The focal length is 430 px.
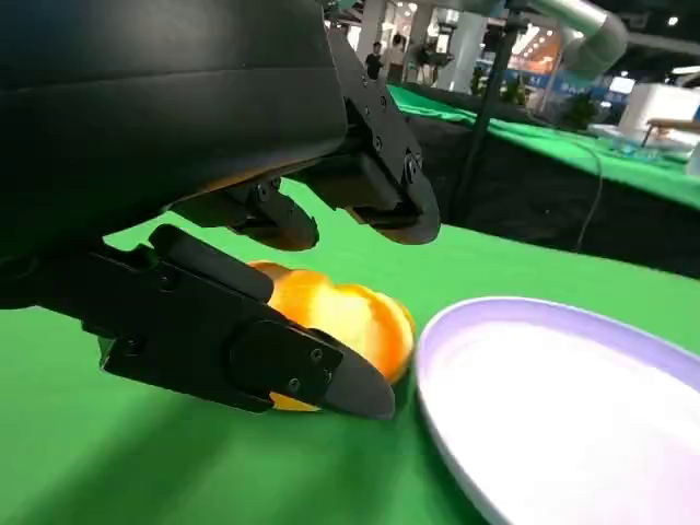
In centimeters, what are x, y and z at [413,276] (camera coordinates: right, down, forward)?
(4.7, 1.0, 34.7)

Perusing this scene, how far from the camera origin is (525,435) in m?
0.195

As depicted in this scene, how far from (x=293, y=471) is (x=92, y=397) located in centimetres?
8.8

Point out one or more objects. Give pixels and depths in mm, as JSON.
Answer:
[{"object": "bread", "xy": [341, 319], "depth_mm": 178}]

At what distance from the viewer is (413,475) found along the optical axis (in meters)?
0.167

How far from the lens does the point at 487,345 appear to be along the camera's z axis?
0.256 meters

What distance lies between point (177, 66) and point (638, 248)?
35.97 inches

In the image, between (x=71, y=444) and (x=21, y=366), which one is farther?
(x=21, y=366)

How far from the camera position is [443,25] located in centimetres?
136.1

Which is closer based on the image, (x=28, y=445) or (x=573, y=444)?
(x=28, y=445)

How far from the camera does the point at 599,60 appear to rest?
1343 millimetres

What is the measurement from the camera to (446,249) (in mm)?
423

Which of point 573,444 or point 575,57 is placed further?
point 575,57

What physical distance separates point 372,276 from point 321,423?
0.163 metres

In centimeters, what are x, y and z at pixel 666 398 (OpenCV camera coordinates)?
(17.7, 7.7, 24.2)

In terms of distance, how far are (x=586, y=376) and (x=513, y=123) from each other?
31.68 inches

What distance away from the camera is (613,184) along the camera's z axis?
2.489 feet

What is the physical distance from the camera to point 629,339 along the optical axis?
0.275 metres
